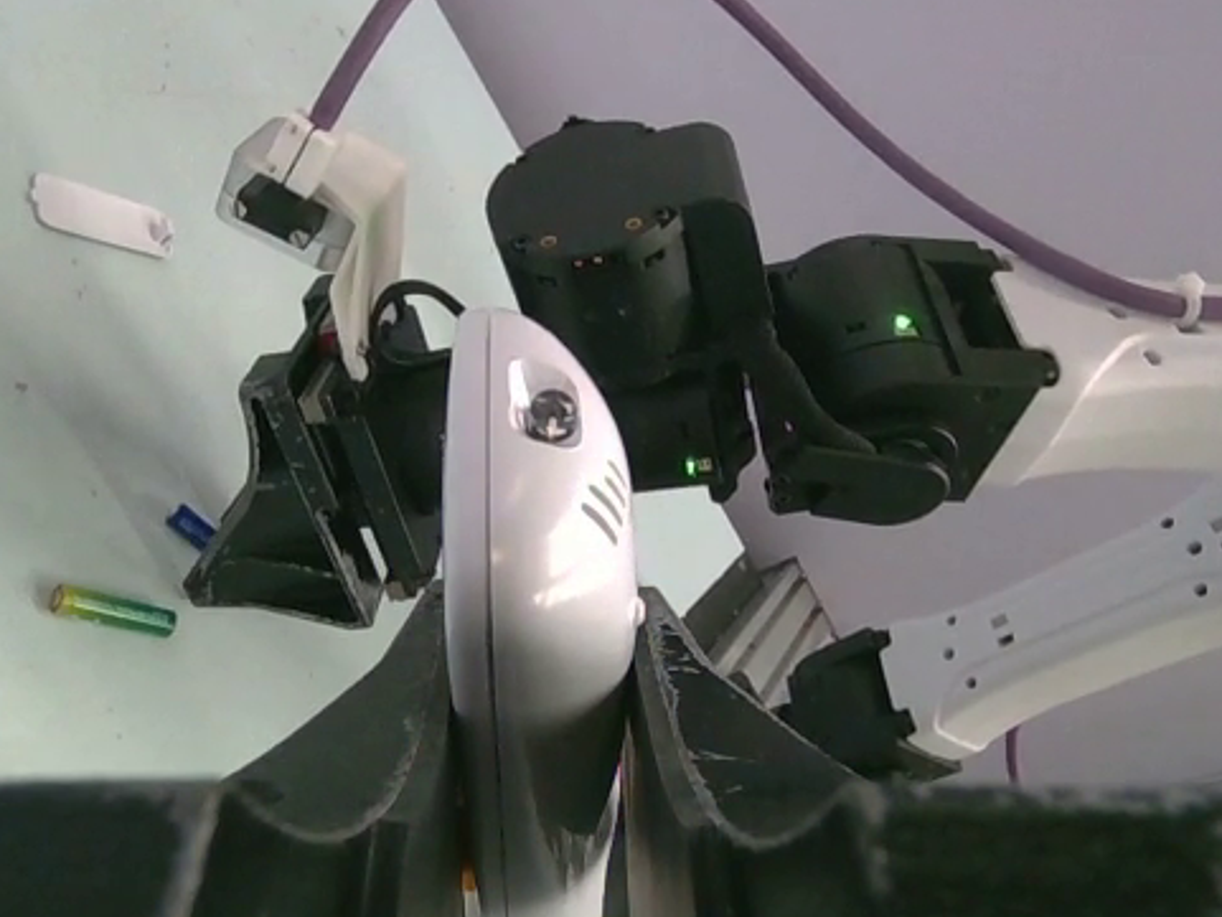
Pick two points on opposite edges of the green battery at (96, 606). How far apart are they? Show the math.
Actual span ≈ 4.3 cm
Edges: (53, 598), (175, 623)
Span in pixels = sqrt((175 - 53)^2 + (623 - 598)^2) = 125 px
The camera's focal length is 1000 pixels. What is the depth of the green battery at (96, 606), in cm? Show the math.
Depth = focal length * actual span / span in pixels = 1000 * 4.3 / 125 = 34.4 cm
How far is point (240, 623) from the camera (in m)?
0.394
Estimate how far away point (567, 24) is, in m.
0.865
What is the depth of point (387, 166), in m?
0.298
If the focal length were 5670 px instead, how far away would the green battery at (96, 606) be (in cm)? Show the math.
Depth = focal length * actual span / span in pixels = 5670 * 4.3 / 125 = 195.0 cm
